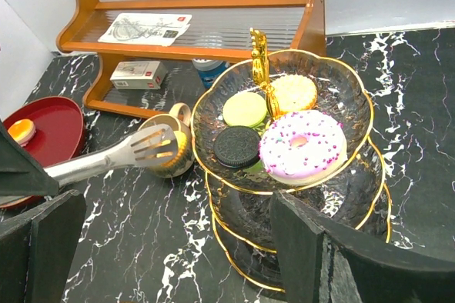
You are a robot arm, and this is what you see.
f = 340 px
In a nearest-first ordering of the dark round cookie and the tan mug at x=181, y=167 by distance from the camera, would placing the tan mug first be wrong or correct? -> wrong
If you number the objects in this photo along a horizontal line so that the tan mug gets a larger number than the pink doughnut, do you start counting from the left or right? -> right
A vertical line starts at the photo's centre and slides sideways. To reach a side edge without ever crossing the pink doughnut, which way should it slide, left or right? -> left
